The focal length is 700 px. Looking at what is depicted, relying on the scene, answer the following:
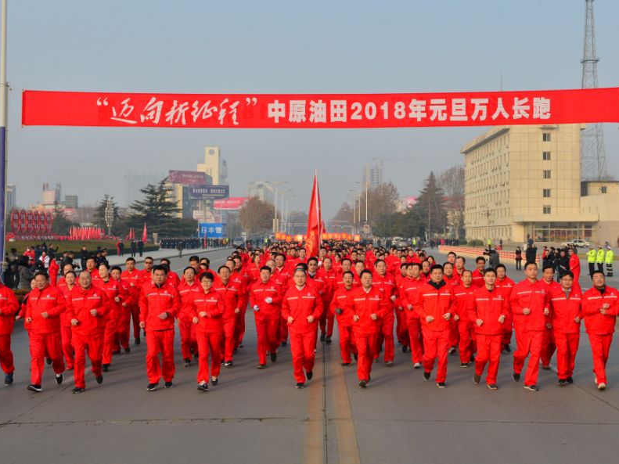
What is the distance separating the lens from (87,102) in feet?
57.0

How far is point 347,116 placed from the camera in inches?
697

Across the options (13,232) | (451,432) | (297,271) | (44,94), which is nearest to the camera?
(451,432)

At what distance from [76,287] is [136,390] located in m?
1.57

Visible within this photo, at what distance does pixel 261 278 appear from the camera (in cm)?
1036

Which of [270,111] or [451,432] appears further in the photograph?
[270,111]

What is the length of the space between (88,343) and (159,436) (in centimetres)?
270

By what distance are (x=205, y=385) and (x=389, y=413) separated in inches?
95.0

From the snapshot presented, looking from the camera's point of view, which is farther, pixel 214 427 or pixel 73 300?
pixel 73 300

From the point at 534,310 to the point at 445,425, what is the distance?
8.14ft

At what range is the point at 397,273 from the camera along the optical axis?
1385cm

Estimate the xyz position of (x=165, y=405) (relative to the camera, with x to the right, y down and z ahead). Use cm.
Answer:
(-158, 191, 775)

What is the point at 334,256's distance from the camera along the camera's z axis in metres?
15.6

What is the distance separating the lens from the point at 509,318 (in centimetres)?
932

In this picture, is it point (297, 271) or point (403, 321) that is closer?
point (297, 271)

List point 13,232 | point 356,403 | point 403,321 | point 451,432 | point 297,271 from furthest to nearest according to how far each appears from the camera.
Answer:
1. point 13,232
2. point 403,321
3. point 297,271
4. point 356,403
5. point 451,432

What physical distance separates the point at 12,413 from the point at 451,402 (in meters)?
4.75

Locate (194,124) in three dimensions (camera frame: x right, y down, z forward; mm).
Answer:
(-2893, -2698, 17682)

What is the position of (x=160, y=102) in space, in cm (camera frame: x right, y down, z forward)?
(-370, -323, 1751)

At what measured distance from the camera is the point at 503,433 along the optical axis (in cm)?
652

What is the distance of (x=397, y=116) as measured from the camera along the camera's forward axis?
17.7 metres

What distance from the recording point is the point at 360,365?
868cm

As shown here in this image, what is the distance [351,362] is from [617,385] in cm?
368
